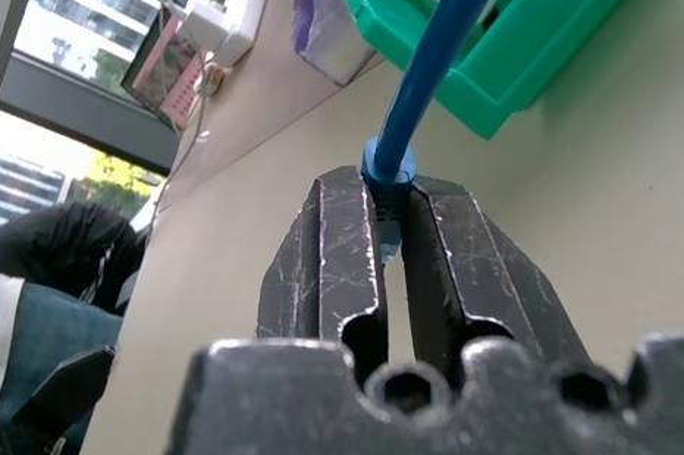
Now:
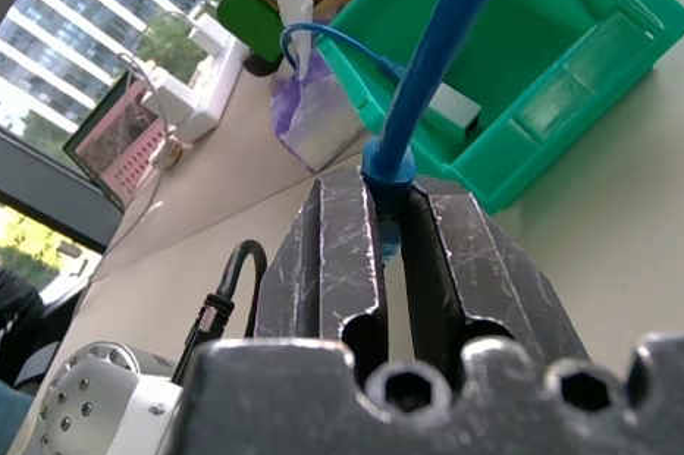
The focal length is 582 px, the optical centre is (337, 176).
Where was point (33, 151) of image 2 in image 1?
[100, 91]
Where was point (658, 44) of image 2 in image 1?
out of view
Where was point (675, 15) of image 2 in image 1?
out of view
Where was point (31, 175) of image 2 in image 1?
[100, 113]
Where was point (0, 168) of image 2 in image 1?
[71, 110]
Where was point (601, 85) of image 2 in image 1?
out of view
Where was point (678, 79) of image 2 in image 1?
out of view
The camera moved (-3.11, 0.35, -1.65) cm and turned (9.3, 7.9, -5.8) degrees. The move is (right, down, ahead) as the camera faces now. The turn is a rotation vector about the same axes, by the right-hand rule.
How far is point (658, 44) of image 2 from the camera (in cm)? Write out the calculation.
Same point in image 1: out of view, so can't triangulate
Depth by eye ≈ 21.5 cm
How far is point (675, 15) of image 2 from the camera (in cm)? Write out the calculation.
Same point in image 1: out of view, so can't triangulate
Depth by eye ≈ 21.1 cm
